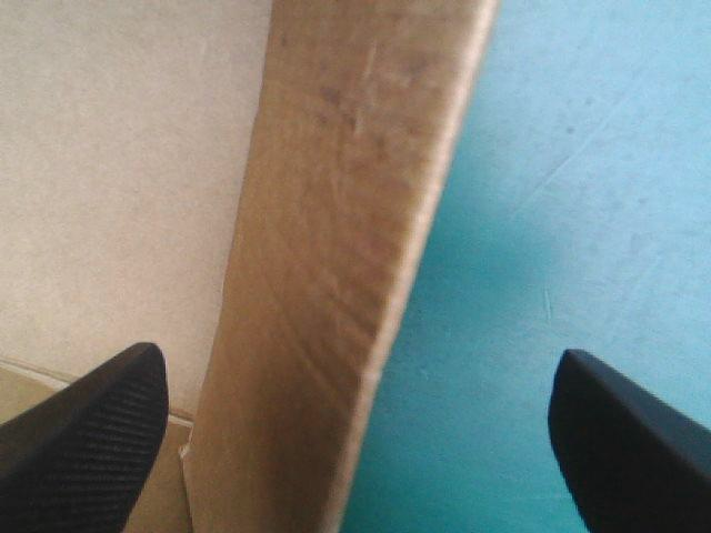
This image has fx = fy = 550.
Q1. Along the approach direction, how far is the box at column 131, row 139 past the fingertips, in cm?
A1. ~8.3cm.

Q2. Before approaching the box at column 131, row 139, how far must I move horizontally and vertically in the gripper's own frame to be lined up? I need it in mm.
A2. Left 77mm, up 39mm.

